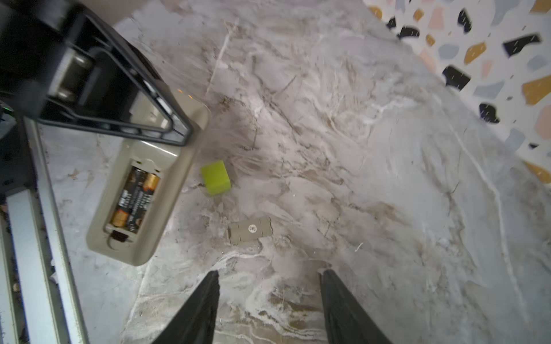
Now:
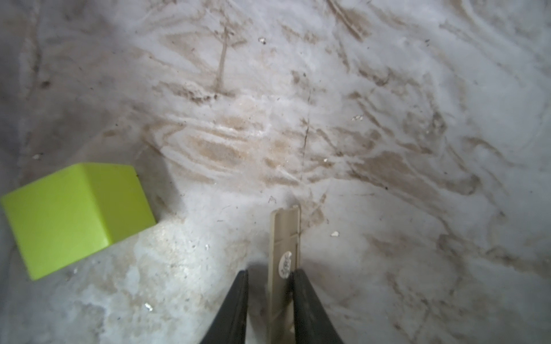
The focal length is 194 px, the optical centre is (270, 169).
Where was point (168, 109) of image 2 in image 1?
[236, 151]
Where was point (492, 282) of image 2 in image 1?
[352, 215]
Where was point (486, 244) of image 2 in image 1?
[348, 202]
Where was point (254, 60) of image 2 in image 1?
[265, 139]
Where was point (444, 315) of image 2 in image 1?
[335, 226]
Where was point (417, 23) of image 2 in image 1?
[318, 131]
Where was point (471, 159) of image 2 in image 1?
[340, 173]
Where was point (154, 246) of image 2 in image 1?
[229, 196]
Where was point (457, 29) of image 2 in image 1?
[331, 133]
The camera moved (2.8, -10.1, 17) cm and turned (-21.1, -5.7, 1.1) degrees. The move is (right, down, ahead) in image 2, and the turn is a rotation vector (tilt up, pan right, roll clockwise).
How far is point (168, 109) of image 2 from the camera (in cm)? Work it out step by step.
In image 1: (236, 151)
Lens distortion: small
With the camera's turn undone = (236, 151) rotated by (21.1, 5.7, -1.1) degrees = (252, 74)
Parallax in x = 252 - 168 = 84 px
Pixels from centre = 252 - 270 = -18 px
Depth = (focal length * move right - pixels from centre * move ahead) / parallax = (194 * 2.8 - (-18) * 17) / 84 = (543.2 - (-306)) / 84 = 849.2 / 84 = 10.1 cm
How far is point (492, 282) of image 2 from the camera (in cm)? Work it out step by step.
In image 1: (352, 215)
Lens distortion: small, but non-square pixels can throw off triangulation
Depth by eye ~ 10.5 cm
